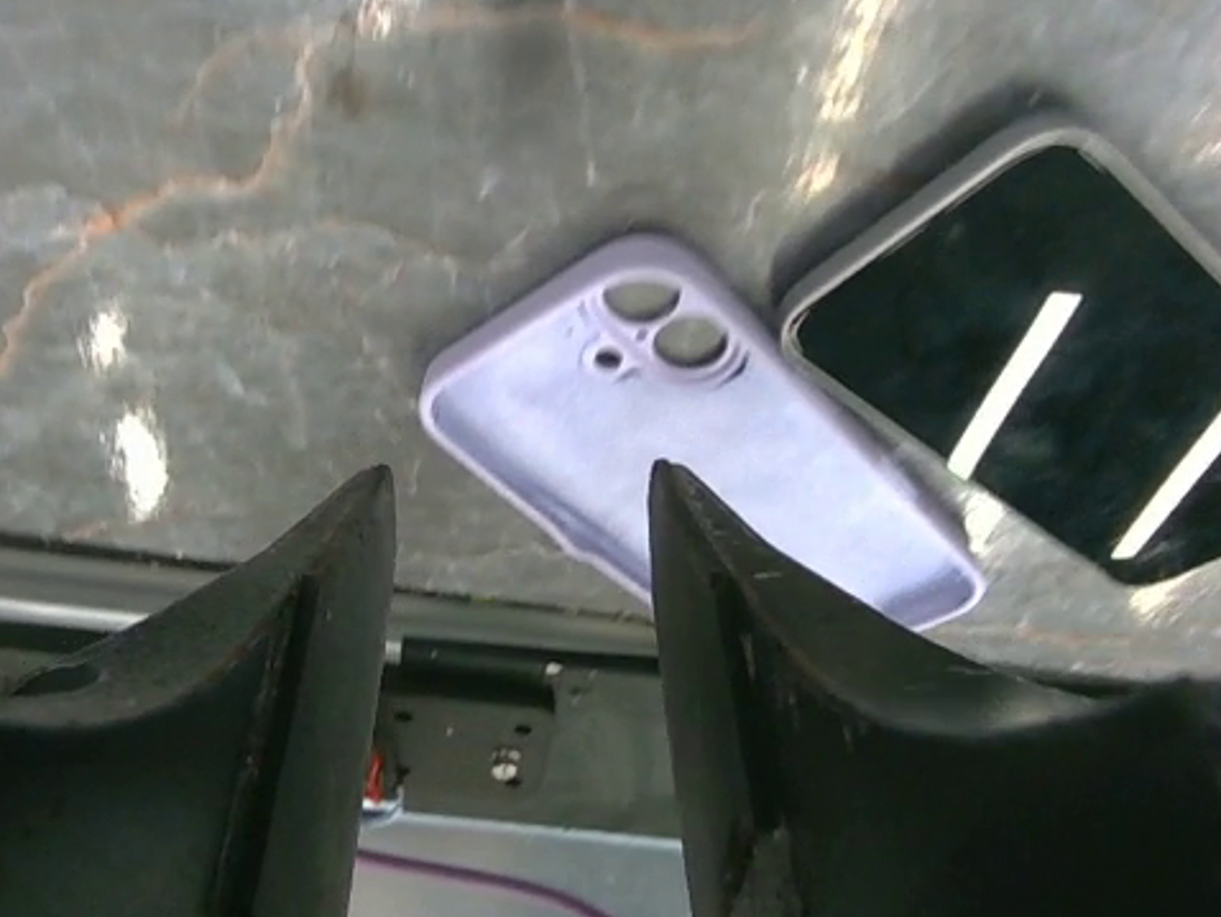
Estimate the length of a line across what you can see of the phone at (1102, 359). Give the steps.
Actual size ≈ 7.3 cm
Endpoints: (975, 483), (1214, 252)
Apparent size = √((1214 - 975)² + (483 - 252)²) = 332 px
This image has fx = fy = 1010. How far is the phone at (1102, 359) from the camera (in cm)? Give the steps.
Distance from the camera = focal length × actual size / apparent size = 1010 × 7.3 / 332 = 22.2 cm
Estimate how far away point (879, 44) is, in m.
0.177
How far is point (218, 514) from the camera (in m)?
0.283
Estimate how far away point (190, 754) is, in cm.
6.3
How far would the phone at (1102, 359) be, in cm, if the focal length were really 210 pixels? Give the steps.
Distance from the camera = focal length × actual size / apparent size = 210 × 7.3 / 332 = 4.6 cm
